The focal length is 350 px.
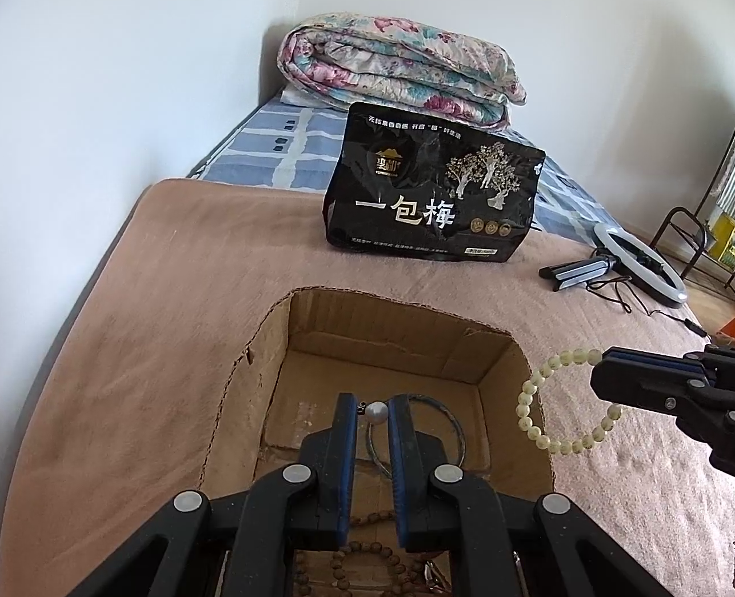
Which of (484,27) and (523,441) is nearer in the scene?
(523,441)

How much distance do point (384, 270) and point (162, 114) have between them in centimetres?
36.3

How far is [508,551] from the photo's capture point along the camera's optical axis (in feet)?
0.17

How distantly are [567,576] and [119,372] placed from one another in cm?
28.0

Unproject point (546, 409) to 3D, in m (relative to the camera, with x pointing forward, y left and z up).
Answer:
(0.268, -0.156, -0.095)

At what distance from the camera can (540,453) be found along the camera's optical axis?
174mm

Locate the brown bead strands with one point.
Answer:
(363, 579)

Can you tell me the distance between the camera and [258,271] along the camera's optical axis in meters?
0.32

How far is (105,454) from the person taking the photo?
164 mm

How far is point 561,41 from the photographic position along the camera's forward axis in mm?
1089

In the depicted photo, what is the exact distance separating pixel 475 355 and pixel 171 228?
1.085 ft

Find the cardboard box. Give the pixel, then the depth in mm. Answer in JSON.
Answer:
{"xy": [278, 367], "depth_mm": 235}

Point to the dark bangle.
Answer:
[450,417]

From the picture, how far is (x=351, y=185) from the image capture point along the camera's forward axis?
325 mm

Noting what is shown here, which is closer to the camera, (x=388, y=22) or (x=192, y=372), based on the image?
(x=192, y=372)

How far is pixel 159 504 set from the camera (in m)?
0.15

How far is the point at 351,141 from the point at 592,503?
1.242 ft

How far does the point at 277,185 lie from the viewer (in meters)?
0.49

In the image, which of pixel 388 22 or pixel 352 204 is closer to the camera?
pixel 352 204

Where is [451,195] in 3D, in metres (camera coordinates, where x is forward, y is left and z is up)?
(0.358, -0.089, 0.110)
